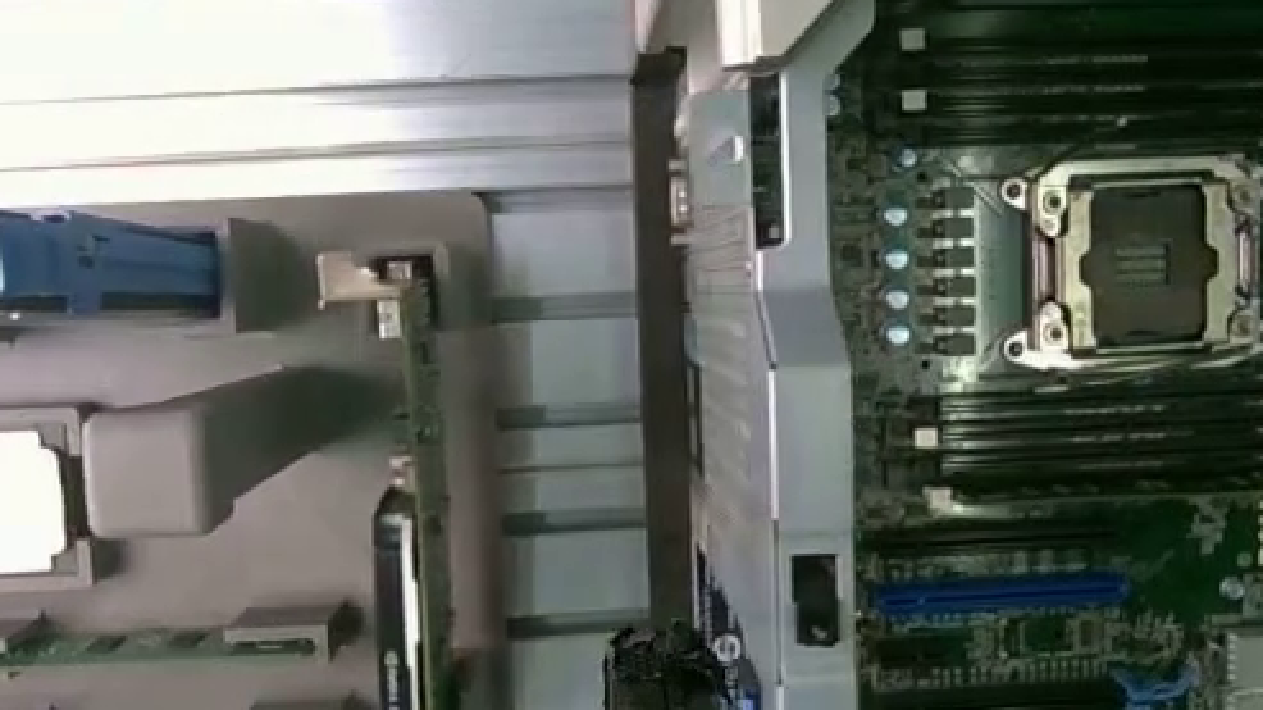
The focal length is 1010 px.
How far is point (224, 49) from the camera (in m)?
0.361
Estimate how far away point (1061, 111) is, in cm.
35.2
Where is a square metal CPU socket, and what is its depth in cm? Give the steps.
Pixel: (1141, 239)
Edges: (1140, 157), (1144, 367)
Size in pixels = sqrt((1144 - 1140)^2 + (367 - 157)^2) = 210 px
Physical size: about 7.5 cm
Depth = focal length * physical size / size in pixels = 1010 * 7.5 / 210 = 36.1 cm
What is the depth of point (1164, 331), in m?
0.360
